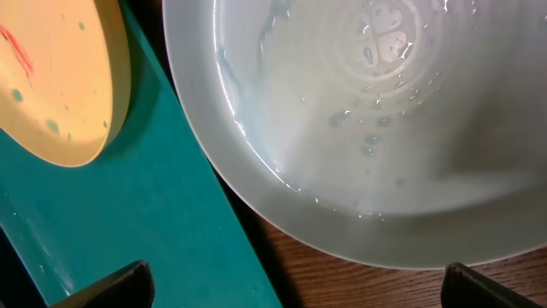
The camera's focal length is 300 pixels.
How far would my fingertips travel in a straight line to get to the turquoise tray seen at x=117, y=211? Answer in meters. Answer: The turquoise tray seen at x=117, y=211 is located 0.200 m from the end effector's fingertips.
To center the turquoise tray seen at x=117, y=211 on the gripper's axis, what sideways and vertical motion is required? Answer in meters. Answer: The alignment correction needed for the turquoise tray seen at x=117, y=211 in the end effector's frame is 0.142 m to the left and 0.059 m down.
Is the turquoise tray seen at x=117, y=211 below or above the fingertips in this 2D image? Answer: The turquoise tray seen at x=117, y=211 appears above the fingertips in the 2D image.
